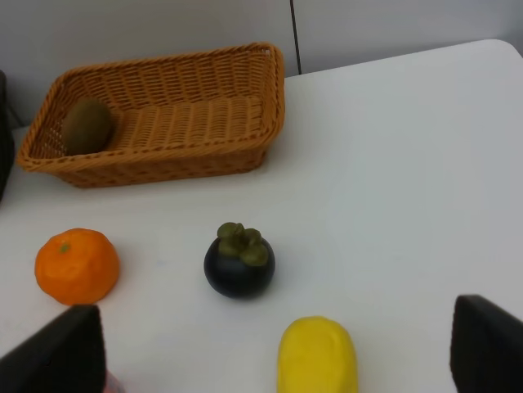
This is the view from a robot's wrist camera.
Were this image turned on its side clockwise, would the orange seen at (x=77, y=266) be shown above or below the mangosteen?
Above

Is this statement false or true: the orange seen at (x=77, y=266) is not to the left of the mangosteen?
False

